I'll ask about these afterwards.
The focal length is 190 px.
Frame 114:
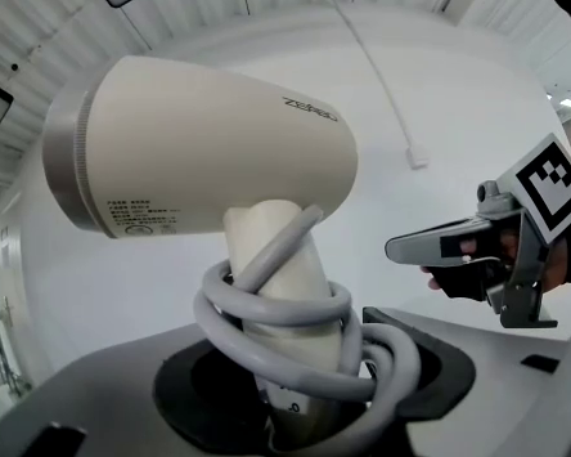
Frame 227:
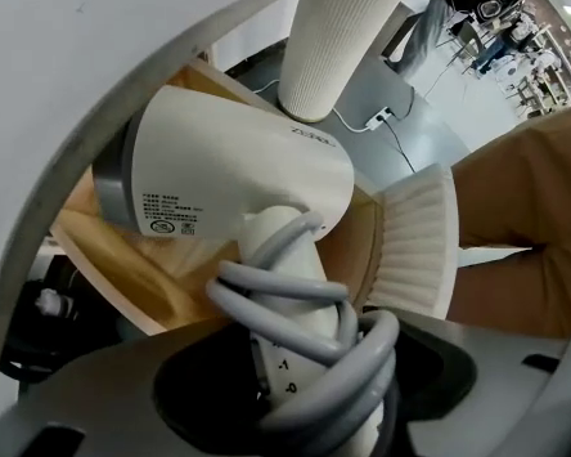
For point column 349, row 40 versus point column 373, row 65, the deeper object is point column 373, row 65.
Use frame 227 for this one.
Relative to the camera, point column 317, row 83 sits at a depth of 53.6 cm.
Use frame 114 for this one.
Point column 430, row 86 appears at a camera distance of 61.4 cm.
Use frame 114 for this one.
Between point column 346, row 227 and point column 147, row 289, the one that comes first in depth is point column 346, row 227.
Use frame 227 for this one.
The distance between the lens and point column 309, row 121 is 71.7 cm.
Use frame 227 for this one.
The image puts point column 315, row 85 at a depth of 54.6 cm.
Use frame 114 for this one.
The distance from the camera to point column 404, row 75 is 63.3 cm.
